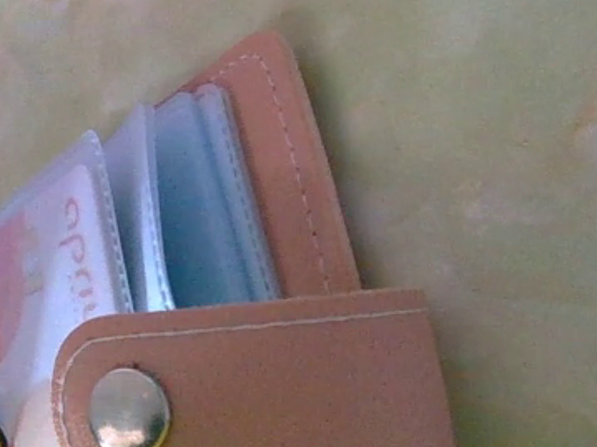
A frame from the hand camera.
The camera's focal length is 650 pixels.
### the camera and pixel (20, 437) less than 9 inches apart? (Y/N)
Y

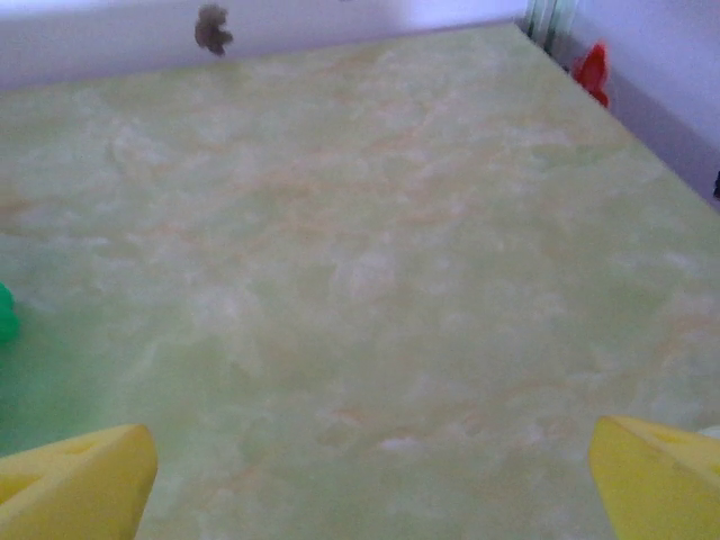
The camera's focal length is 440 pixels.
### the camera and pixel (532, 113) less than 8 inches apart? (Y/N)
N

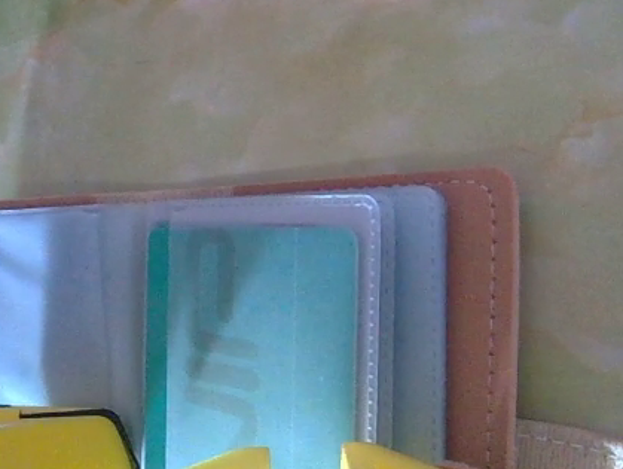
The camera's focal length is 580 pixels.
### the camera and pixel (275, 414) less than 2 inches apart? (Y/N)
N

